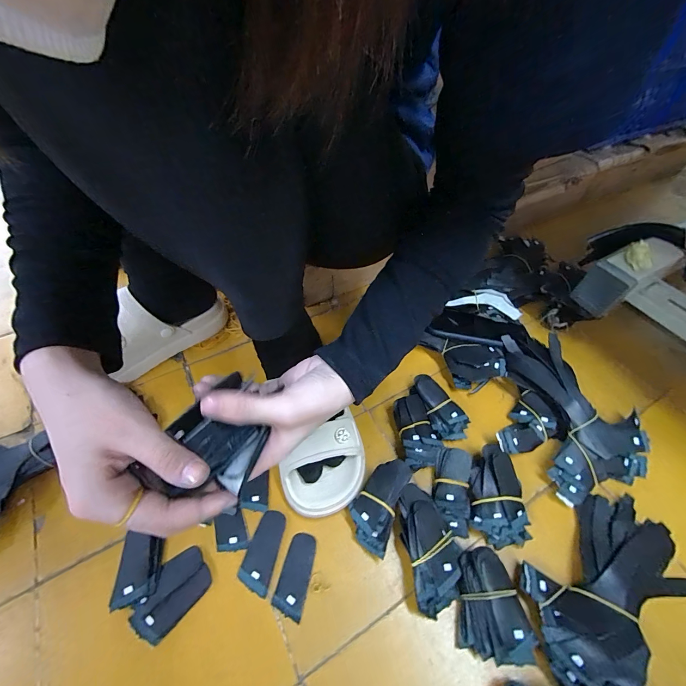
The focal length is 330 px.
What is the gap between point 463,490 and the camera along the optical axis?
1.288 feet

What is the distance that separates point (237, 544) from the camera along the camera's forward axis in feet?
1.195

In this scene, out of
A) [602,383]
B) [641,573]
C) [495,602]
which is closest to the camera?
[495,602]

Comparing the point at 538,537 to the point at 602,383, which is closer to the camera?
the point at 538,537

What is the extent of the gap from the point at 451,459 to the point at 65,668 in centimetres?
43.2

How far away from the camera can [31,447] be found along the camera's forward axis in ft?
1.273

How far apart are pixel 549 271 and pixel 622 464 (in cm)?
35.9

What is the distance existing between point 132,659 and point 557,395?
546mm

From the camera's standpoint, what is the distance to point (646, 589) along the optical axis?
1.118ft

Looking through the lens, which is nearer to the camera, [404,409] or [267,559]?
[267,559]

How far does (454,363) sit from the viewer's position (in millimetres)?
496

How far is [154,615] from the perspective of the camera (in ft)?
1.055

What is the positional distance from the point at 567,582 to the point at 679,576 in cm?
12.8

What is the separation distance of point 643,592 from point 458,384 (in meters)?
0.280

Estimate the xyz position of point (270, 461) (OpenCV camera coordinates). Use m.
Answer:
(-0.053, 0.088, 0.245)

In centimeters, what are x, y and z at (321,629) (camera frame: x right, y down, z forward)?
(-2.1, 28.1, 32.5)

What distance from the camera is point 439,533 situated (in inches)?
14.05

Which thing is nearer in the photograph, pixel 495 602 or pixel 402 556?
pixel 495 602

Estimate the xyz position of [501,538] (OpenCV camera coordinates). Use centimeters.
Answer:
(17.4, 21.5, 36.4)

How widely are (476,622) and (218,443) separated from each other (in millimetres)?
306

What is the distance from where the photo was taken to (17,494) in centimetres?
37.9

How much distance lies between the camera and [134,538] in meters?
0.357

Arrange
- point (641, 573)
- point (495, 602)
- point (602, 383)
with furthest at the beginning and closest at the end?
1. point (602, 383)
2. point (641, 573)
3. point (495, 602)
